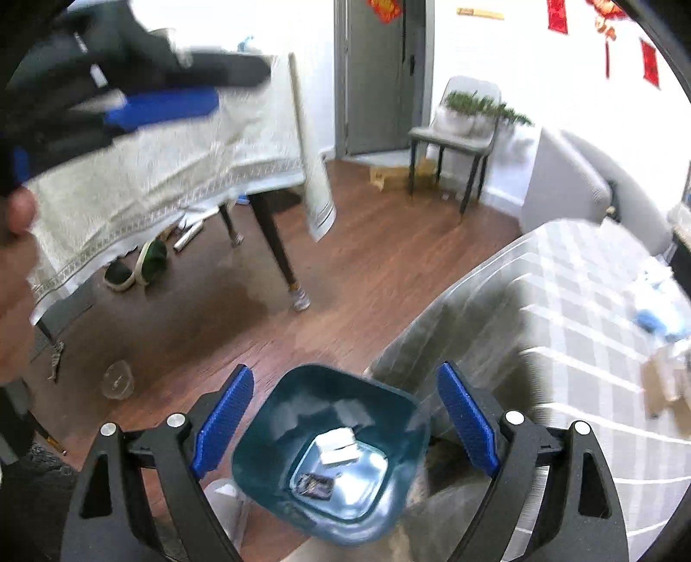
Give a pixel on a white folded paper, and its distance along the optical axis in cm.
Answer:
[338, 445], 48.0 cm

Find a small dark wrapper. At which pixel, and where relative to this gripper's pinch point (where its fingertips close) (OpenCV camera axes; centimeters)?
(312, 481), offset (-6.6, 35.3, 31.0)

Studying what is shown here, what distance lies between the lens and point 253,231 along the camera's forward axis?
1.208m

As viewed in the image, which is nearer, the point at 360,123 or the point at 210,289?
the point at 210,289

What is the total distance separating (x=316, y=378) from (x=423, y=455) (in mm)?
200

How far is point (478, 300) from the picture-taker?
0.214 metres

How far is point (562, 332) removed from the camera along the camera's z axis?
119 millimetres

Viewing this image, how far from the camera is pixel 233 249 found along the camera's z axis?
3.594 feet

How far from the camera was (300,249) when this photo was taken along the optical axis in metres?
1.082

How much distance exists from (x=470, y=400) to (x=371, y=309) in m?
0.762

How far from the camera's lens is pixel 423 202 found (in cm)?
142.3

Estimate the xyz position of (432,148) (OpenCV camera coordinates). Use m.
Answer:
(0.593, -0.964, 1.529)

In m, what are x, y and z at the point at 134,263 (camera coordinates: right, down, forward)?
(-1.085, -0.147, 1.047)

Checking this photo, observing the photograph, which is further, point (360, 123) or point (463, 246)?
point (360, 123)

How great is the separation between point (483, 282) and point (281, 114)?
0.435 meters

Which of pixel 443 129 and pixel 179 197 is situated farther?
pixel 443 129

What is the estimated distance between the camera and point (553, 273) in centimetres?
16.0

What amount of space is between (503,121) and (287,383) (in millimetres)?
1666

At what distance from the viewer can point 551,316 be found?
128 millimetres
